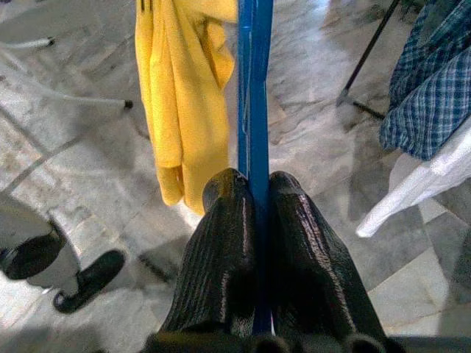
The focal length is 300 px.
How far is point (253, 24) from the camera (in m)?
0.086
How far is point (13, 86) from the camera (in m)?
1.027
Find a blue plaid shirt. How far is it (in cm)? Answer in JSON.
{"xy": [430, 80], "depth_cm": 42.8}
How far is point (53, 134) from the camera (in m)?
0.946
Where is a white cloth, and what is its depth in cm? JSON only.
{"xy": [416, 180], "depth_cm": 55.9}
